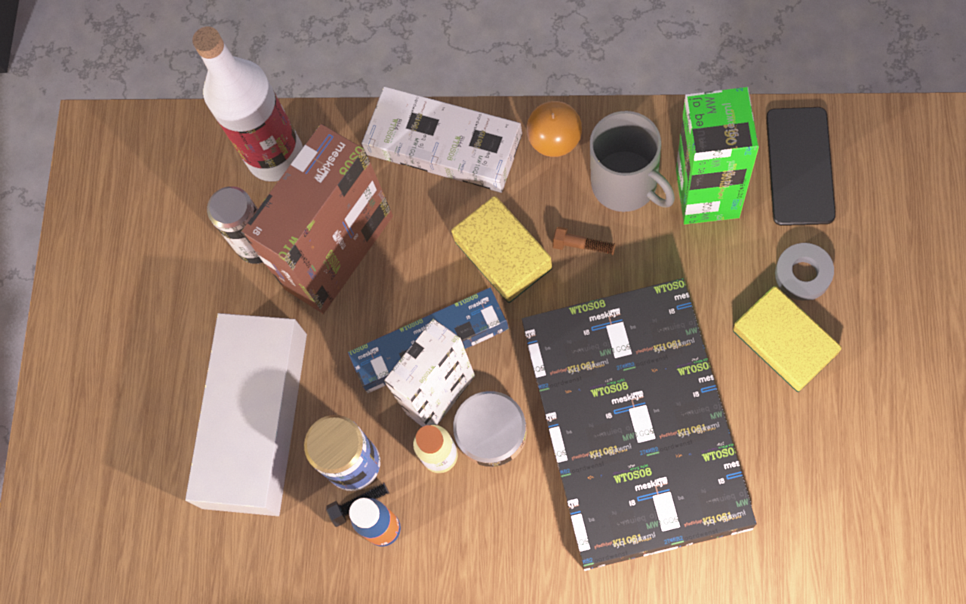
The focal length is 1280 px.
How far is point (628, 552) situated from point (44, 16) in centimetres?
202.9

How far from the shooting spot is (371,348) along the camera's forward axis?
1.534 meters

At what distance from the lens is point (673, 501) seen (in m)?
1.434

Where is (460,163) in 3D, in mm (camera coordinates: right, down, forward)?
(-28, -173, 1597)

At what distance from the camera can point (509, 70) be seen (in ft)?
8.836

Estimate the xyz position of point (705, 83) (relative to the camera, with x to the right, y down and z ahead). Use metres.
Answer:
(0.458, -0.451, 2.643)

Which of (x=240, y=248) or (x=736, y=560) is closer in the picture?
(x=736, y=560)

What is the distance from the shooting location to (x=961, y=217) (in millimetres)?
1555

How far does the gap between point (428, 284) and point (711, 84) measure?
1.255 meters

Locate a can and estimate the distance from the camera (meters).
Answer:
[490, 429], 1.493 meters

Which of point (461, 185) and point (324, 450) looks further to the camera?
point (461, 185)

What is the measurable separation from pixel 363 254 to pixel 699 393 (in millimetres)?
451

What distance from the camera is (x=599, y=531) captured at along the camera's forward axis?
4.696 feet

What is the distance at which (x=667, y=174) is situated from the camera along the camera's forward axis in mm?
1607

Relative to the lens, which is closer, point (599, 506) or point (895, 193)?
point (599, 506)

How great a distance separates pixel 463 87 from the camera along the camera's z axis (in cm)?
269.1

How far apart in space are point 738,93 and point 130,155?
796 mm

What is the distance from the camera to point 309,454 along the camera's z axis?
141.4 centimetres
